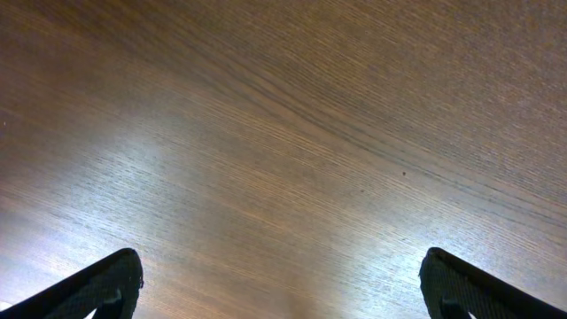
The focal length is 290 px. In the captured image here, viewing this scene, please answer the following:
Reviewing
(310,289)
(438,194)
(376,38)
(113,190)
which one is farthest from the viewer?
(310,289)

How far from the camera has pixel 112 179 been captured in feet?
0.918

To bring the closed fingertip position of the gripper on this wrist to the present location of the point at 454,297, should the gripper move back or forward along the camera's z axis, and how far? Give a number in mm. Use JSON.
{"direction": "back", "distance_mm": 17}

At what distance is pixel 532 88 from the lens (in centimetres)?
21.2

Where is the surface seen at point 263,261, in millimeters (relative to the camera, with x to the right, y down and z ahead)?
(-22, 106, 300)

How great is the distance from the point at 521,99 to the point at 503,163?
0.053m

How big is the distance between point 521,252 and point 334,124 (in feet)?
0.713

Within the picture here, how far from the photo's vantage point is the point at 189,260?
31.0 centimetres

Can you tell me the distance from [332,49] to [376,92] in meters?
0.048

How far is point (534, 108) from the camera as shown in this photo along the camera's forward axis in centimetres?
21.7

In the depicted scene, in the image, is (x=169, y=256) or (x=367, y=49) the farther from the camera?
(x=169, y=256)

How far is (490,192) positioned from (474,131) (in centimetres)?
6.0

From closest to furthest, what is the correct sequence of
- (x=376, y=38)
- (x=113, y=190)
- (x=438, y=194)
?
(x=376, y=38)
(x=438, y=194)
(x=113, y=190)

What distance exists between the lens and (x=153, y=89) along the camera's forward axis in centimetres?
24.1

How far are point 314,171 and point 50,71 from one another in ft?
0.798

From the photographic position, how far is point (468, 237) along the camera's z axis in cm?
26.6

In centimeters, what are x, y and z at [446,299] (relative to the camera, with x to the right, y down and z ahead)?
(4.6, 4.0, 8.2)

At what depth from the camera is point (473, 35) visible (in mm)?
203

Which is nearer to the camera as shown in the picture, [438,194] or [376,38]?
[376,38]

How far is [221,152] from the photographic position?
0.257 meters

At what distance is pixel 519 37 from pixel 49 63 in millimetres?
368

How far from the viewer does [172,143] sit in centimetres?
25.9

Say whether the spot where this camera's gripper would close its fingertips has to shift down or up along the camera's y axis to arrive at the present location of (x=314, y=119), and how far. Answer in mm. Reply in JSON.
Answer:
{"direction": "up", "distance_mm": 68}

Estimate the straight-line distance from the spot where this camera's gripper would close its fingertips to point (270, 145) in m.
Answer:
0.162

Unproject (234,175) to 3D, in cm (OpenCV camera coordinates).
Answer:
(-4.6, 1.4, 26.5)

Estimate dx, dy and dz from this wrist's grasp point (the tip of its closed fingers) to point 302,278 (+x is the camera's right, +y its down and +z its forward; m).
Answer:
(0.020, 0.092, 0.209)
